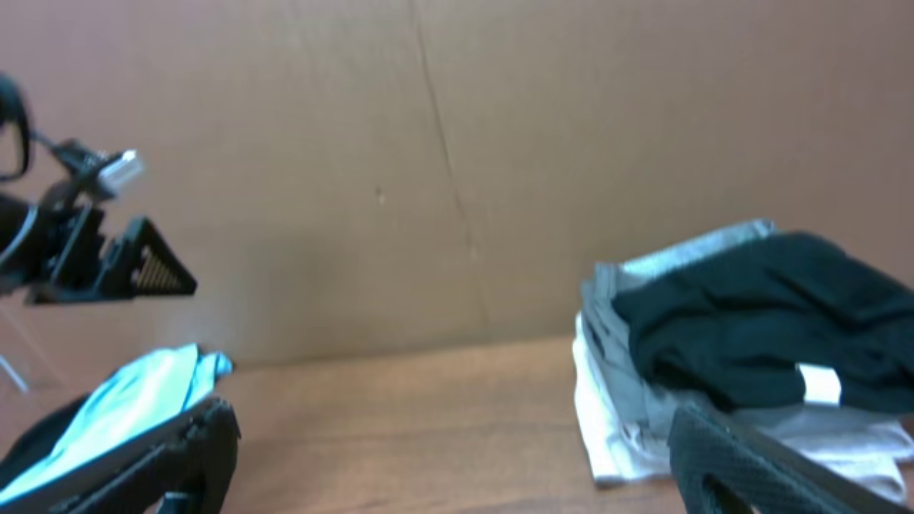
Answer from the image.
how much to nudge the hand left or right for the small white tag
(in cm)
Right by 30.8 cm
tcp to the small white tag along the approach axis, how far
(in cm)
23.9 cm
